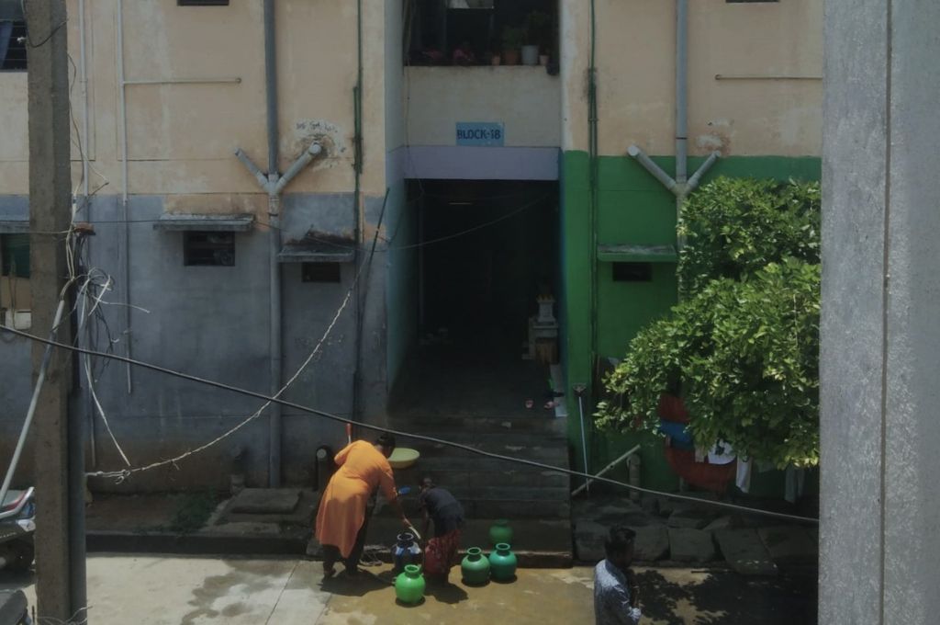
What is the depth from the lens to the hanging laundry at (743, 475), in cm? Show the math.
Edges: (744, 458), (742, 492)
True size parallel to the image plane ≈ 36.6 cm
Apparent size = √((744 − 742)² + (492 − 458)²) = 34 px
Focal length ≈ 1100 px
Depth = focal length × true size / apparent size = 1100 × 36.6 / 34 = 1184.1 cm
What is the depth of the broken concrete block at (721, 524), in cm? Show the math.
Edges: (704, 528), (734, 520)
True size parallel to the image plane ≈ 36.6 cm
Apparent size = √((734 − 704)² + (528 − 520)²) = 31 px
Depth = focal length × true size / apparent size = 1100 × 36.6 / 31 = 1298.7 cm
